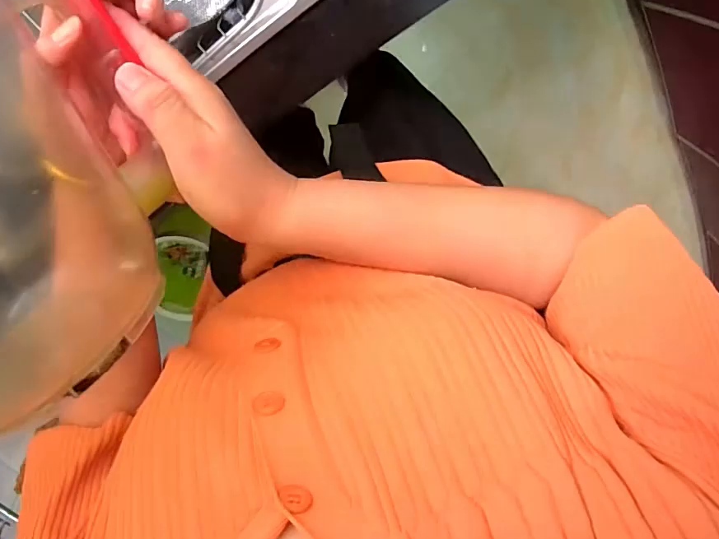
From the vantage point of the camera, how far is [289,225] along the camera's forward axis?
26.7 centimetres

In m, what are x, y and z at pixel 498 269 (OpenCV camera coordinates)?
(0.082, 0.001, 0.289)

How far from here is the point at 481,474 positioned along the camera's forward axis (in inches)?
6.80

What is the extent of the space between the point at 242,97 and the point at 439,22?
34.97 inches

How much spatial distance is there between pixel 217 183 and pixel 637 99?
61.05 inches

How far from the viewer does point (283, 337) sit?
267 mm

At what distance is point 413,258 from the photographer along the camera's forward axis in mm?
288

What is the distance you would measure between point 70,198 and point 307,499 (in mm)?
206

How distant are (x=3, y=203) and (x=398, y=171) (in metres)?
0.41

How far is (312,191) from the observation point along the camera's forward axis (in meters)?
0.27

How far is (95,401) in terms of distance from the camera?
314 mm

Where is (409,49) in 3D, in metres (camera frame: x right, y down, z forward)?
(0.149, -0.562, 1.222)

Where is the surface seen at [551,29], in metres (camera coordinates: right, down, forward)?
(0.555, -0.630, 1.205)

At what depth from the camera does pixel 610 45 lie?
125.8 cm

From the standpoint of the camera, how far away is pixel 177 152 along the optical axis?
0.750 ft

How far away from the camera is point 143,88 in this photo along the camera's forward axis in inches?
8.69
